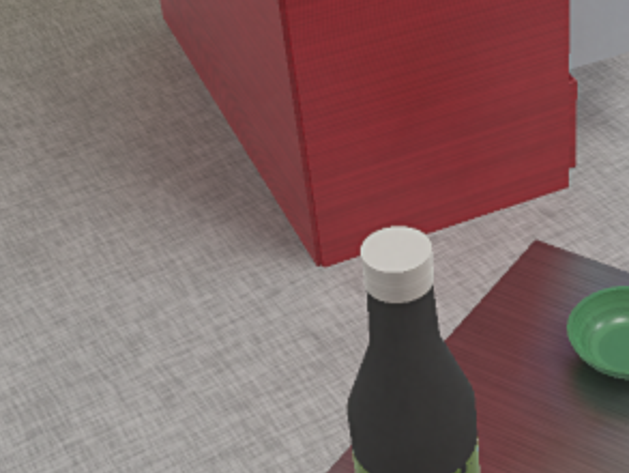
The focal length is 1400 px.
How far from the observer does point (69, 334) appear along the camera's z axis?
92.8cm

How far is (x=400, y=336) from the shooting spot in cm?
60.2

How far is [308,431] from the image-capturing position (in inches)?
32.92

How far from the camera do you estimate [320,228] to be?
93.1 cm

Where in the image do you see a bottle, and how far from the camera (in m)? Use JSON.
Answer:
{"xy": [415, 446], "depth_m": 0.625}
